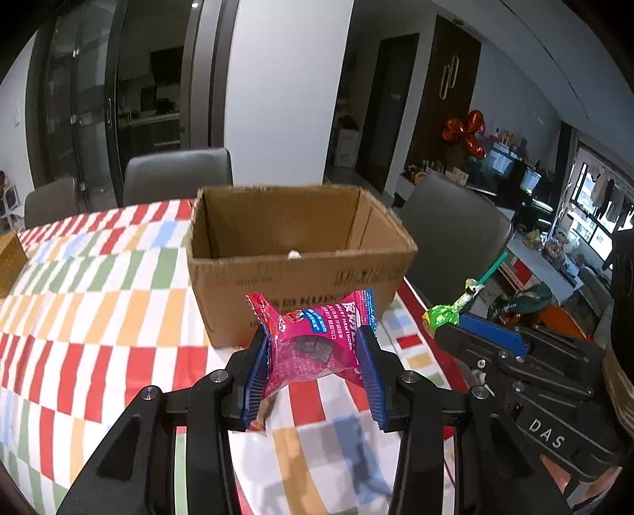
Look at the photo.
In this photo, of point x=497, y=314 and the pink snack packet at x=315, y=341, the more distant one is point x=497, y=314.
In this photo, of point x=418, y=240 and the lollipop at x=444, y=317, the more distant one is point x=418, y=240.
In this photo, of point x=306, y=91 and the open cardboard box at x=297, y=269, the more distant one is point x=306, y=91.
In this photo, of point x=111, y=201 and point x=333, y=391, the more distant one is point x=111, y=201.
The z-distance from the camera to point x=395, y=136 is 239cm.
